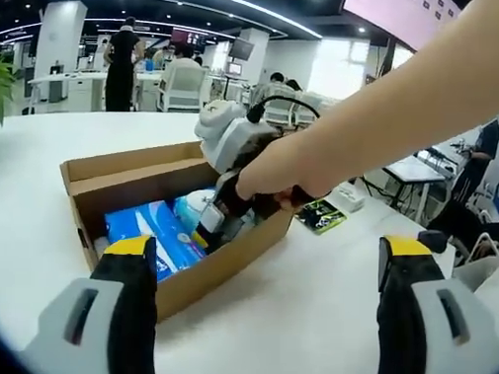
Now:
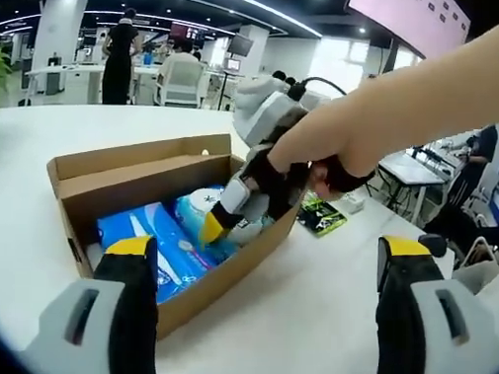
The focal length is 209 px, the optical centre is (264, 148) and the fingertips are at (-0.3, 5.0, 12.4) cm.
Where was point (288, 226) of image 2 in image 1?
[285, 224]
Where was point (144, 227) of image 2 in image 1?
[148, 222]
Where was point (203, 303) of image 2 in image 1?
[201, 291]
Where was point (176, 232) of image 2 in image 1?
[176, 226]
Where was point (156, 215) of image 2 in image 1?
[159, 212]
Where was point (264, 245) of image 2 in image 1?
[258, 241]
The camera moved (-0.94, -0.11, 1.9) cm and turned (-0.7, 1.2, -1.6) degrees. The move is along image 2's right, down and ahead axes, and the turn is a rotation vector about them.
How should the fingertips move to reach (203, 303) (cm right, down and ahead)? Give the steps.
Same point in image 1: (201, 291)
Lens distortion: too large to triangulate
Depth by eye ≈ 16.1 cm
Right of the camera ≈ -6.2 cm
Down from the camera ≈ 15.7 cm
Offset = (right, down, depth) − fingertips = (-6.2, 15.7, 16.1) − (-0.3, 5.0, 12.4) = (-5.9, 10.7, 3.7) cm
Would closing now pinch that exact spot? no
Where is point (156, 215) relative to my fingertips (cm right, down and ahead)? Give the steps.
Same point in image 1: (159, 212)
Lens distortion: too large to triangulate
Depth by eye ≈ 22.1 cm
Right of the camera ≈ -13.2 cm
Down from the camera ≈ 8.2 cm
Offset = (right, down, depth) − fingertips = (-13.2, 8.2, 22.1) − (-0.3, 5.0, 12.4) = (-12.9, 3.2, 9.7) cm
Would closing now pinch that exact spot? no
